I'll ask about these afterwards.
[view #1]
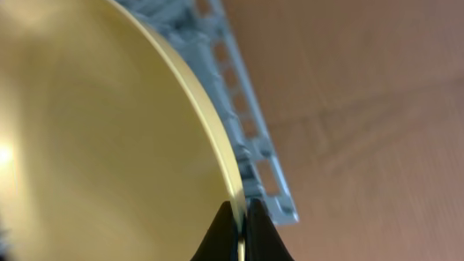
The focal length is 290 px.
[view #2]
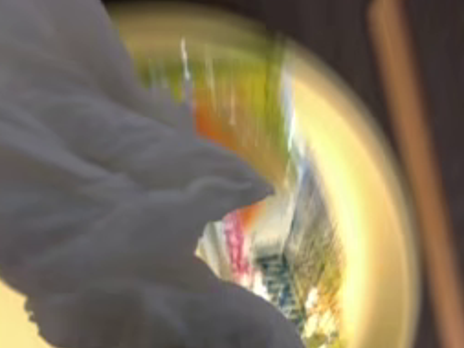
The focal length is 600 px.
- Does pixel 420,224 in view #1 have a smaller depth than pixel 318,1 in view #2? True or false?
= False.
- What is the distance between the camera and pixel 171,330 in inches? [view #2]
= 3.9
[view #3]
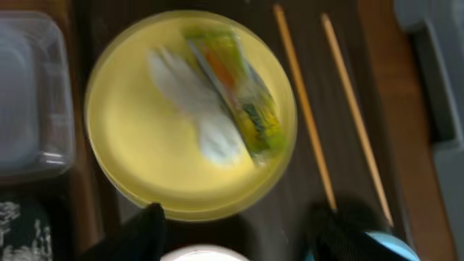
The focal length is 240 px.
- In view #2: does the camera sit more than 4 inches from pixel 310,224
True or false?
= True.
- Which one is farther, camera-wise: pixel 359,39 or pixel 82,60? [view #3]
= pixel 359,39
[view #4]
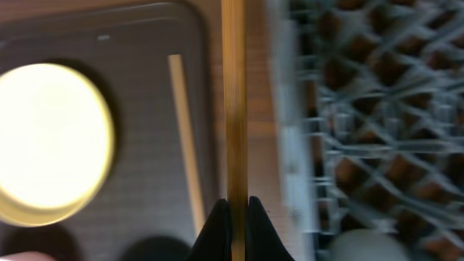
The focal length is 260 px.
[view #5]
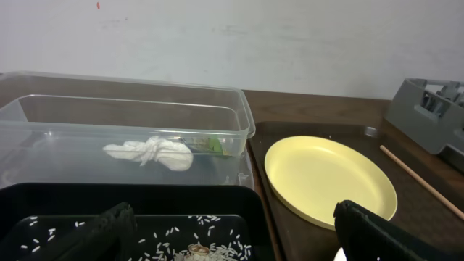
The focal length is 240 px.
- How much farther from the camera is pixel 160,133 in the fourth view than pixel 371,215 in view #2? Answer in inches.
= 2.6
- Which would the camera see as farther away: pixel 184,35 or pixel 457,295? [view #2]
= pixel 457,295
